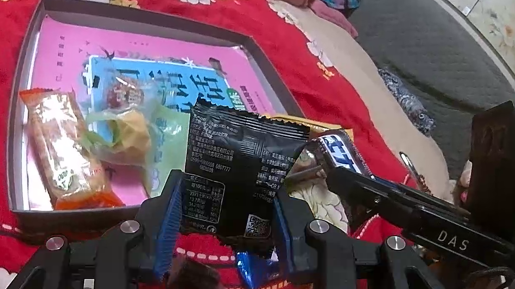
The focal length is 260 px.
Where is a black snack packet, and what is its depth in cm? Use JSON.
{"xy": [240, 155], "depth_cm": 10.2}
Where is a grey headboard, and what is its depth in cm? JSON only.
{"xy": [408, 34], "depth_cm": 122.1}
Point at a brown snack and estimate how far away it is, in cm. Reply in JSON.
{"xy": [75, 179], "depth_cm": 13.1}
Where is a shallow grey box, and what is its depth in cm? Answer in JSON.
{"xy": [73, 11], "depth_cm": 23.7}
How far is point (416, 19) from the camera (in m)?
1.190
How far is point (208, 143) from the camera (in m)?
0.104
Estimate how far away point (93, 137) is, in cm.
15.2
